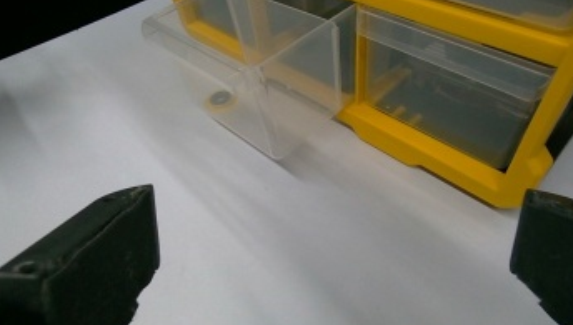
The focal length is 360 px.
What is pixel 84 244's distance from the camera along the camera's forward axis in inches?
2.47

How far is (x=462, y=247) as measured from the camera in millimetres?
221

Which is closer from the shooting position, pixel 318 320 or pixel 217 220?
pixel 318 320

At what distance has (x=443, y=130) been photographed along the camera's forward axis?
247mm

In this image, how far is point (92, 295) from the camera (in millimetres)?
64

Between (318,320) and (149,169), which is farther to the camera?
(149,169)

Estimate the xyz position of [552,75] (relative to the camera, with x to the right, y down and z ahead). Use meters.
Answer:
(0.124, -0.040, 0.165)

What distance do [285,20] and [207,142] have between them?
0.123 metres

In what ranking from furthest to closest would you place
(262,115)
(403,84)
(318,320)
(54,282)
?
(403,84), (262,115), (318,320), (54,282)

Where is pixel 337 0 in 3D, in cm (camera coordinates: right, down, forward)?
(3.4, -10.8, 24.3)

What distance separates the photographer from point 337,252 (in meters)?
0.232

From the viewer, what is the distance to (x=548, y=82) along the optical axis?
16.7 centimetres

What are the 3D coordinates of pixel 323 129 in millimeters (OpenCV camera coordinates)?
(32, -28, 310)

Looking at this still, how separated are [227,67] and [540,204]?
0.561 feet

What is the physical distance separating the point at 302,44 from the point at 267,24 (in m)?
0.079

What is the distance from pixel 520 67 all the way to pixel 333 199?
0.139m

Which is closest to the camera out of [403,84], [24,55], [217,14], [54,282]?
[54,282]

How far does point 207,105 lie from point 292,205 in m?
0.115

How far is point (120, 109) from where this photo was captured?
0.372 m

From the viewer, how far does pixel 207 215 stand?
0.268 metres

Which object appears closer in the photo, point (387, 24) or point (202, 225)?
point (387, 24)

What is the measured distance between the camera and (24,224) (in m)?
0.289

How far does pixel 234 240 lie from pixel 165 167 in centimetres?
10.0
